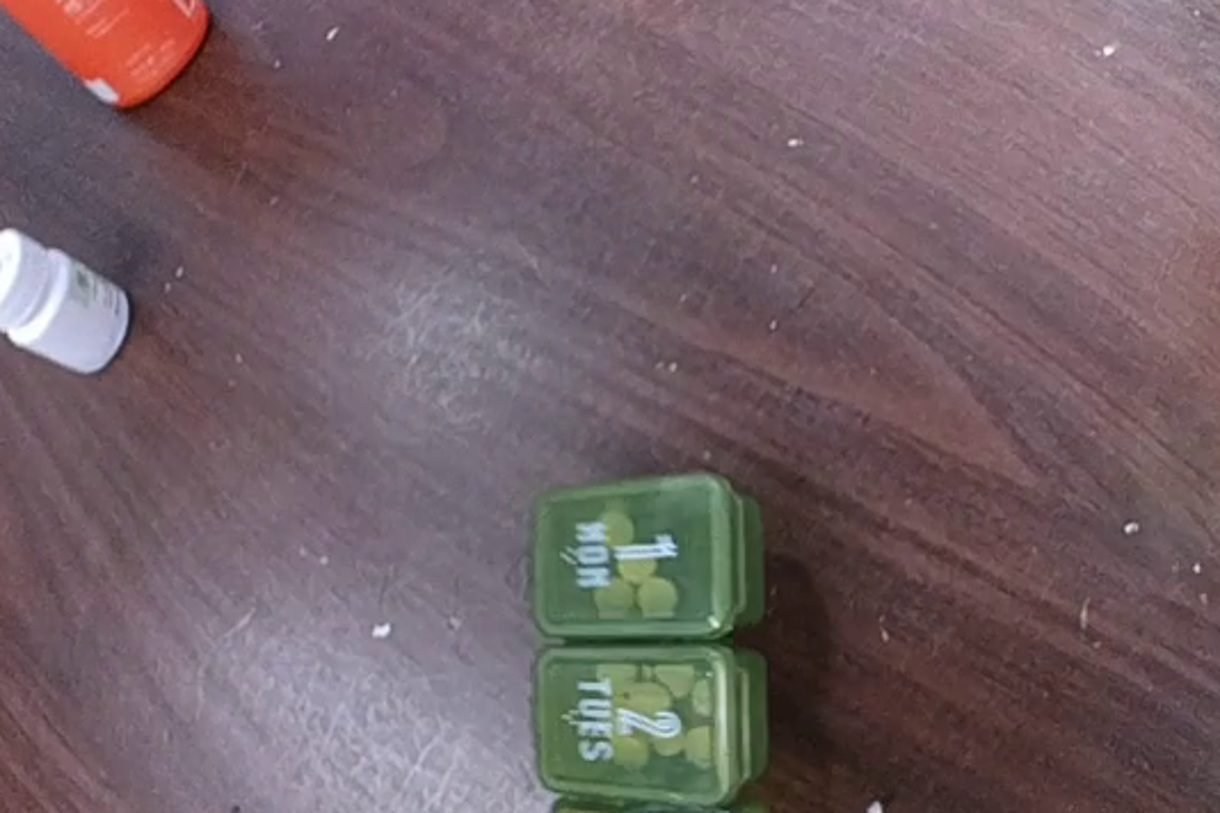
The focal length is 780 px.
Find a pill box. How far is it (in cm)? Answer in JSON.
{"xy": [638, 725], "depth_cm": 12.0}
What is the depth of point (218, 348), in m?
0.187
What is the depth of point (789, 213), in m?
0.186
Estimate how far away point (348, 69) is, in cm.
20.1
